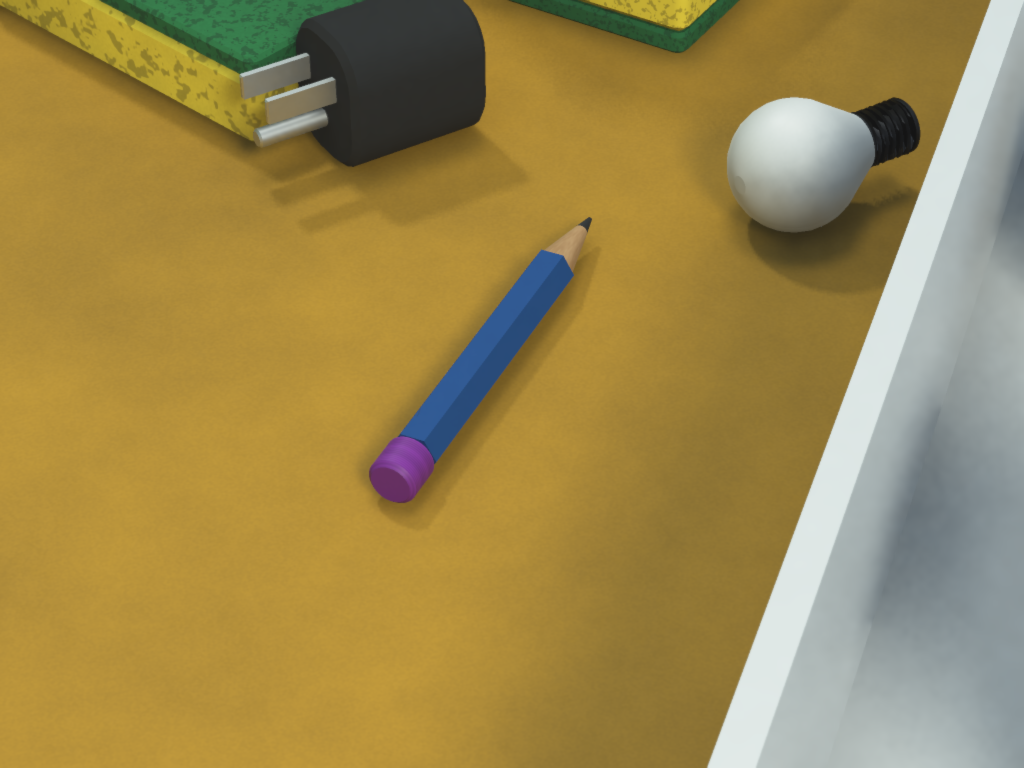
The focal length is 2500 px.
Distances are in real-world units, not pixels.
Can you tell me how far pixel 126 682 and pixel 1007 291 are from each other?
21.8 centimetres

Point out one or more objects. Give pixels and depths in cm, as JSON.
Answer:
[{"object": "pencil", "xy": [475, 371], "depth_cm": 52.7}, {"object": "plug", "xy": [376, 78], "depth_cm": 58.4}]

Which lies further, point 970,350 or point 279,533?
point 970,350

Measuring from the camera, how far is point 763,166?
564mm

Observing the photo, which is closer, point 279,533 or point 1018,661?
point 1018,661

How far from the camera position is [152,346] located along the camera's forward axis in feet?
1.805

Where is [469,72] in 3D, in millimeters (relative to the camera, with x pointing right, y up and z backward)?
(-10, 75, -598)

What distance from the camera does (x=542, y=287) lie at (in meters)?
0.551

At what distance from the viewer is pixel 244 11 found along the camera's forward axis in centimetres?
61.2

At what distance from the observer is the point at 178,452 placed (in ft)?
1.714

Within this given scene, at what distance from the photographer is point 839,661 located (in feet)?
1.427

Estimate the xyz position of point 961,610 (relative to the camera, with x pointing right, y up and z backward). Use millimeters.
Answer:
(87, -44, -482)

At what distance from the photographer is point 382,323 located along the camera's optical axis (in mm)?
556

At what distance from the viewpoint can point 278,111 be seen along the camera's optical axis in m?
0.583

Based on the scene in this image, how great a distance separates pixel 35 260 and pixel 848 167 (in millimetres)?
187

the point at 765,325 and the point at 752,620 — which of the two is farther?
the point at 765,325

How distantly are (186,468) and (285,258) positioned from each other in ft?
0.246

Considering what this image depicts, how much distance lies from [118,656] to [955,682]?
0.519ft
